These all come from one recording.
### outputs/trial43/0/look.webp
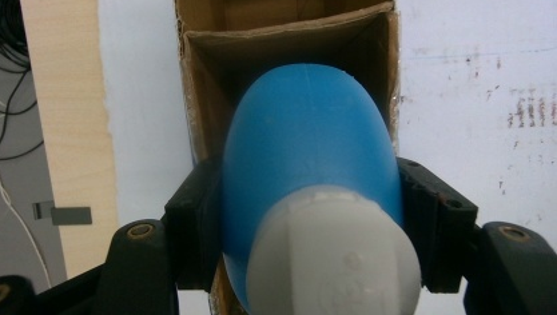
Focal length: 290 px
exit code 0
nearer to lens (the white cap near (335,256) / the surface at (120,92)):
white cap near (335,256)
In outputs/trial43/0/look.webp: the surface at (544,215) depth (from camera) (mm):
316
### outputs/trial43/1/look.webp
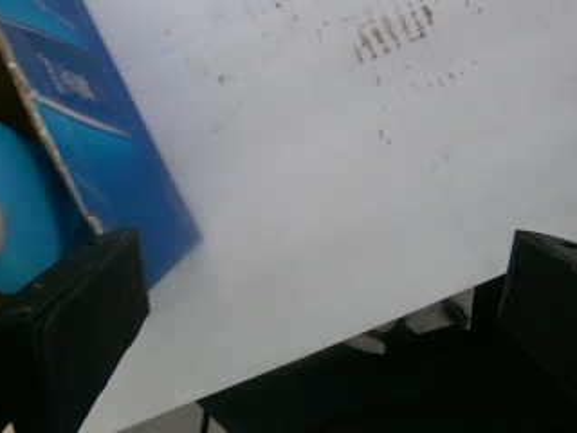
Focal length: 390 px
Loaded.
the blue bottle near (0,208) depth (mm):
168
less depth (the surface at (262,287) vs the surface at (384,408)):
surface at (262,287)
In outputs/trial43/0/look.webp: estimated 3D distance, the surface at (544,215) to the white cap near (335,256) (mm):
387
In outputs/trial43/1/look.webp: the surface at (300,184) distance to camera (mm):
344
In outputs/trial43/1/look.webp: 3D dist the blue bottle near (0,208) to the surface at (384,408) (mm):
427
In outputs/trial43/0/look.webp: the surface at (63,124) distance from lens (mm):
319
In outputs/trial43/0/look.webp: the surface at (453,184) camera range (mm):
310
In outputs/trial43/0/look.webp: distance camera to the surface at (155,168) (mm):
314
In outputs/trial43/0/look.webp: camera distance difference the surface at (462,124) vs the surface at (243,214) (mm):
224
